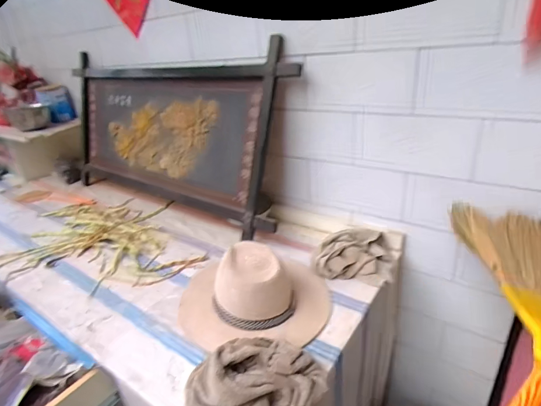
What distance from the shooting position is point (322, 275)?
801mm

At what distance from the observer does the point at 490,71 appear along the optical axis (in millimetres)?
646

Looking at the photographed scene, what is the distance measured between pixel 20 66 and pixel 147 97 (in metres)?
0.82

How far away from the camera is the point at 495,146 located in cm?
69.4

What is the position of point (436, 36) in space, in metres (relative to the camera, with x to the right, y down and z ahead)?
(0.334, -0.334, 0.680)

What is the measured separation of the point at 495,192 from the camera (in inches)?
28.63

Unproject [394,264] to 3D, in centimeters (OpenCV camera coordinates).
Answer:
(31.1, 15.4, 84.9)

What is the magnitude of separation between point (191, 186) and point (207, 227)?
0.16 m

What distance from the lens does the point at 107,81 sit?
1.36m

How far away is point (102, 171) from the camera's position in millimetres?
1438

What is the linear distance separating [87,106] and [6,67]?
0.55 metres

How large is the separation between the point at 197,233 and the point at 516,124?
0.85m

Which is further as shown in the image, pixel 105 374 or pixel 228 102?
pixel 228 102

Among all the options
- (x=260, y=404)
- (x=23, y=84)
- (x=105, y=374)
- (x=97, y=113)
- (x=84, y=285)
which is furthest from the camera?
(x=23, y=84)

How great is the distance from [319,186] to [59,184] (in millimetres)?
1205

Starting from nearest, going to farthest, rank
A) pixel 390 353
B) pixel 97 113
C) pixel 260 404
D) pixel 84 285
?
pixel 260 404 < pixel 84 285 < pixel 390 353 < pixel 97 113

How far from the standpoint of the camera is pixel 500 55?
628 millimetres

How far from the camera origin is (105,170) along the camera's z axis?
1.43 m

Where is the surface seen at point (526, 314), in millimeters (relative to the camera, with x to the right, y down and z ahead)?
(358, 156, 474)

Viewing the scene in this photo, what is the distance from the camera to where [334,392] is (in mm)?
636

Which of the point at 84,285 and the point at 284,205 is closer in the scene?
the point at 84,285

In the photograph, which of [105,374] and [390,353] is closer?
[105,374]

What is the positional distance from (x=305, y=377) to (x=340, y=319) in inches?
6.78
